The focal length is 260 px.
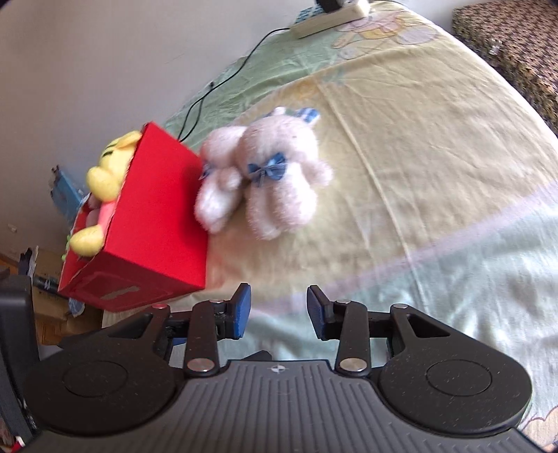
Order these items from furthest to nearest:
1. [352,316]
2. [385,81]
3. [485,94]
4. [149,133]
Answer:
[149,133], [385,81], [485,94], [352,316]

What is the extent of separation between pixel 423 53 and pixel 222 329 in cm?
35.2

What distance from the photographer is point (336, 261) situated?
20.8 centimetres

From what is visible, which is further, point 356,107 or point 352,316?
point 356,107

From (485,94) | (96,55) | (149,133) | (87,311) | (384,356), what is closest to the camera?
(384,356)

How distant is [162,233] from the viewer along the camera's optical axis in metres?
0.266

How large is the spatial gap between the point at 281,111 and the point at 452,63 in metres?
0.221

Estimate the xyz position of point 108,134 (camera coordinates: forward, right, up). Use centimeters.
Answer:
(71.8, -59.3, 31.8)

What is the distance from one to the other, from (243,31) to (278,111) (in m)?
0.423

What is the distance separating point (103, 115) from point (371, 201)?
86.0 cm

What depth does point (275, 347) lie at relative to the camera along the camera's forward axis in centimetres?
20.6

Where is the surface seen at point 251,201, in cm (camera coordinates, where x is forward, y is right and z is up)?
(24.2, -2.6, 2.3)

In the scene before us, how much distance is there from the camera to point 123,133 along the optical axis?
0.731m

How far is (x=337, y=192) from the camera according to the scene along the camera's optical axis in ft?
0.773

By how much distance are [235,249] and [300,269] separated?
91 millimetres

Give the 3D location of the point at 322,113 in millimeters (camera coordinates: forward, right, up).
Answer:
(296, 52, 139)

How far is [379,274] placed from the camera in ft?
0.593

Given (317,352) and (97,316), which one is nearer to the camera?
(317,352)

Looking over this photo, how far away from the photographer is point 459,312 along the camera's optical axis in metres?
0.133

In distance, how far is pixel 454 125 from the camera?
18.3 centimetres

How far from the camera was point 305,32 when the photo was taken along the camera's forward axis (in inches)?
16.30

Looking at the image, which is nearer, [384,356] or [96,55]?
[384,356]

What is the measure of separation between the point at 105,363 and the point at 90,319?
1562 millimetres
